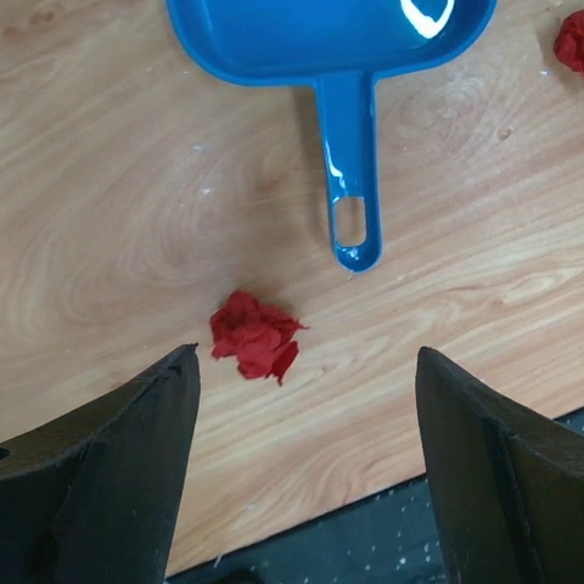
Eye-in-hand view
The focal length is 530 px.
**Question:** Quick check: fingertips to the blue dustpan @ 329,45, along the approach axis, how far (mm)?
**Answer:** 124 millimeters.

